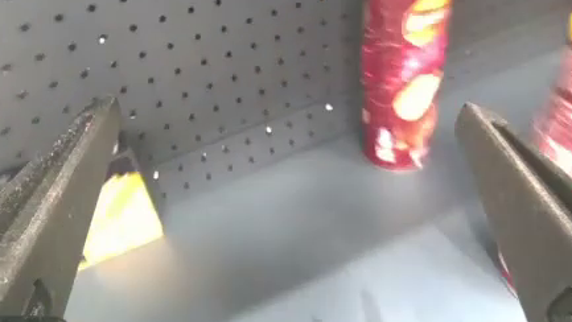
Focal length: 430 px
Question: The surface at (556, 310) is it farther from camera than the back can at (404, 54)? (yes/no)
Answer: no

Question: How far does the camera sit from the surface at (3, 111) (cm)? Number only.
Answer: 32.2

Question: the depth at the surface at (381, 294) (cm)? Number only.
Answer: 34.9

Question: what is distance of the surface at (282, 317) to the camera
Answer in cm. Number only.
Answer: 33.9

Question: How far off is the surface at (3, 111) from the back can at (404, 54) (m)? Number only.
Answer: 0.330

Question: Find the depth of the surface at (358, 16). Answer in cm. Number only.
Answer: 43.3

